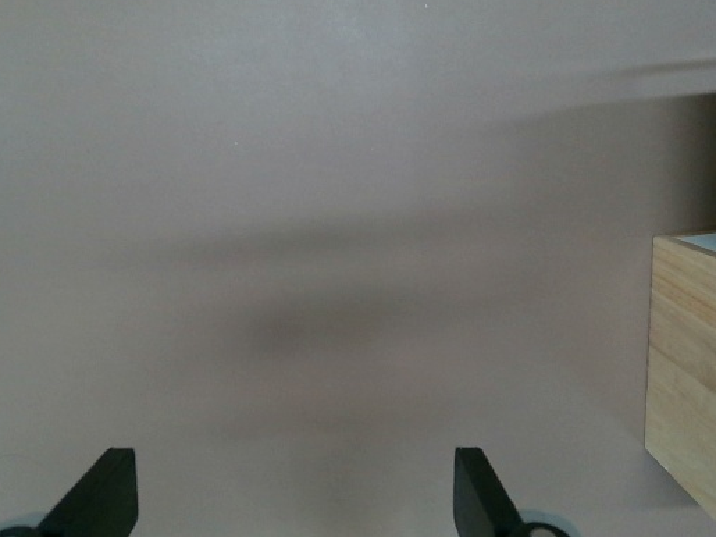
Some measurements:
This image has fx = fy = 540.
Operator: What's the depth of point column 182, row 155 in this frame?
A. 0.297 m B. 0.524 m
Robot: B. 0.524 m
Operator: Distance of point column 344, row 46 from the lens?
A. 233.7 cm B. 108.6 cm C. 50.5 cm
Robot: C. 50.5 cm
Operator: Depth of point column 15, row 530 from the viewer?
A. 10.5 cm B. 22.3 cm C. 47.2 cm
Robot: A. 10.5 cm
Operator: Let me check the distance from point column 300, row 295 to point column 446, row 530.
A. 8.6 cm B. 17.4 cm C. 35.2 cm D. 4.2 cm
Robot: C. 35.2 cm
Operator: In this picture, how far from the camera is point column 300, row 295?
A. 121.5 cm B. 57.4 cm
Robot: B. 57.4 cm
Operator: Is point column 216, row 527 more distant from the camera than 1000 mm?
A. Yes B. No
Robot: B. No
